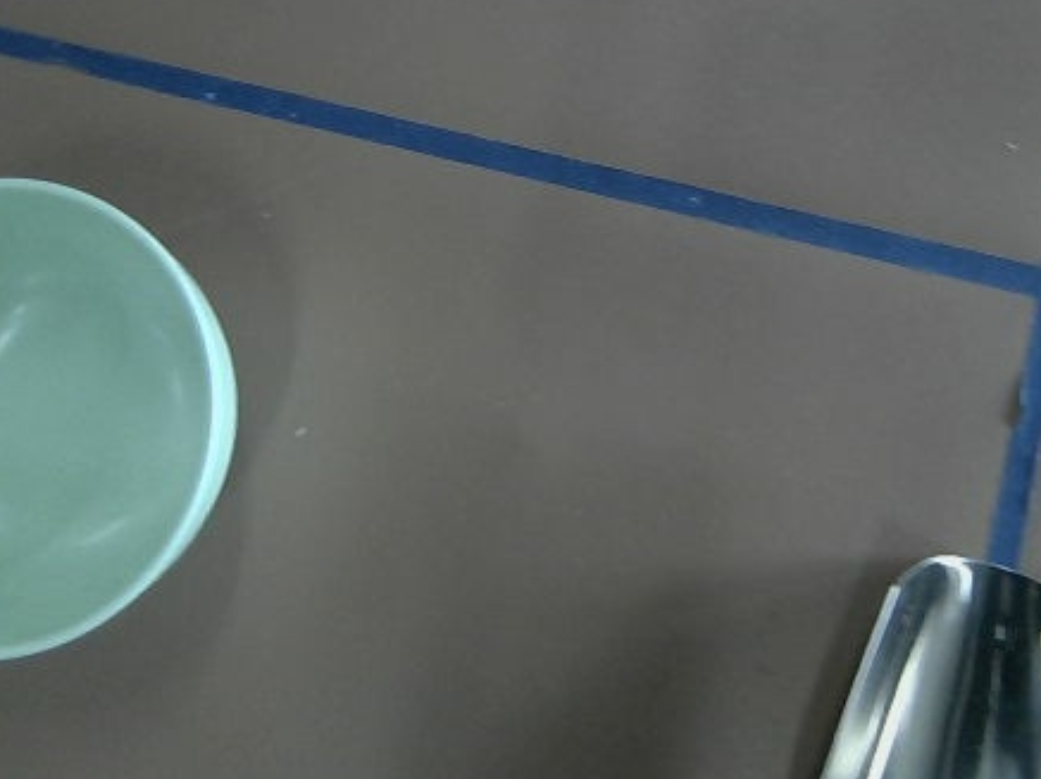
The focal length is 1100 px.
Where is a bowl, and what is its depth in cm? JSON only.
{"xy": [51, 399], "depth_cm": 36.8}
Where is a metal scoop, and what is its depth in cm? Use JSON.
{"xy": [987, 732], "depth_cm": 31.6}
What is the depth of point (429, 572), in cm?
35.2
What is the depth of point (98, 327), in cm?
36.7
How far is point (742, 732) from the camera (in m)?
0.339
